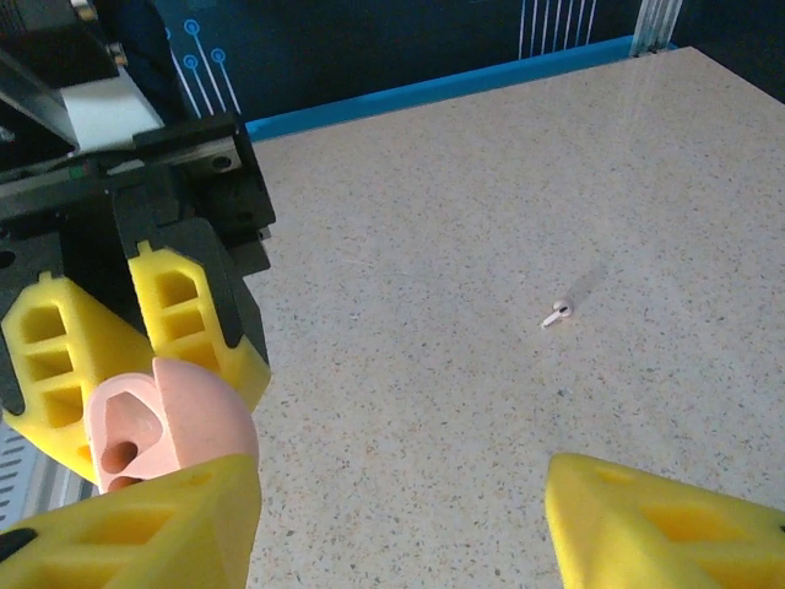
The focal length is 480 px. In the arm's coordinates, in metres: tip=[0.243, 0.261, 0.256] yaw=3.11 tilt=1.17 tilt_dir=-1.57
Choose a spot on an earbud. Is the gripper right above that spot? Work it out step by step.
Earbud: at (558, 313)
Going straight down, the gripper lands: below the picture
Offset right in the picture ≈ 0.117 m
Offset up in the picture ≈ 0.220 m
Picture right, in the arm's axes = (cos(yaw), sin(yaw)) = (cos(3.11), sin(3.11)) = (-1.000, 0.032)
Picture up, in the arm's axes = (-sin(yaw), cos(yaw)) = (-0.032, -1.000)
Move = offset right × picture right + offset up × picture up = 0.117 × (-1.000, 0.032) + 0.220 × (-0.032, -1.000) = (-0.124, -0.216) m
New position = tip + move = (0.243, 0.261) + (-0.124, -0.216) = (0.119, 0.045) m
Length of the move = √((-0.124)² + (-0.216)²) = 0.249 m
Lined up (within 0.02 m)? 0.249 ≥ 0.02, so no
